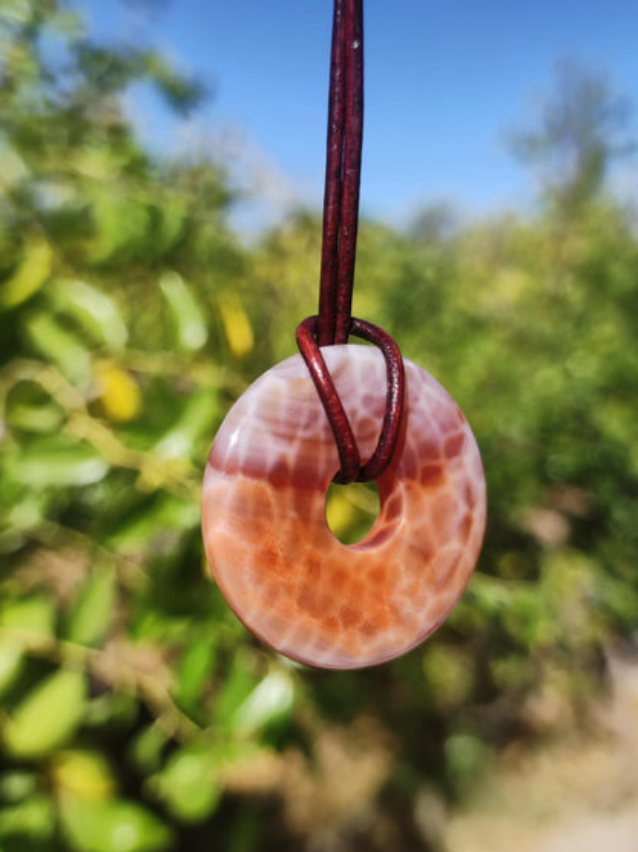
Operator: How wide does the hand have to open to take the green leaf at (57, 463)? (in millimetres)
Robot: Around 17mm across.
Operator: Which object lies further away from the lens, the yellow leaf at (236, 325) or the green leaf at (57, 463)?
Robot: My answer is the yellow leaf.
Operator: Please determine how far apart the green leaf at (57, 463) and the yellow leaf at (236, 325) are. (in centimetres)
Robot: Looks like 9cm.
